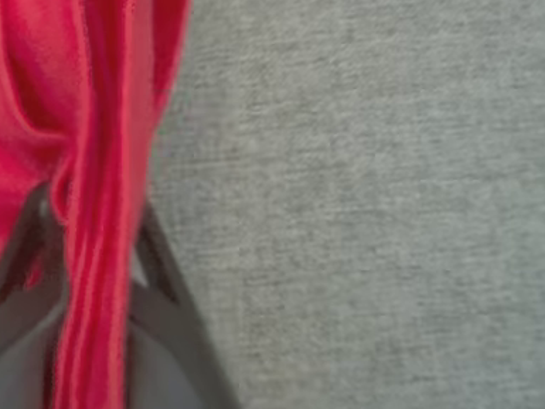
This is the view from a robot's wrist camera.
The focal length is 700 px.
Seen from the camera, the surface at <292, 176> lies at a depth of 139 mm.
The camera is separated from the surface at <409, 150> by 143 mm.
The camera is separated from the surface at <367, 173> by 141 mm.
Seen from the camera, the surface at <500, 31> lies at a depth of 152 mm.
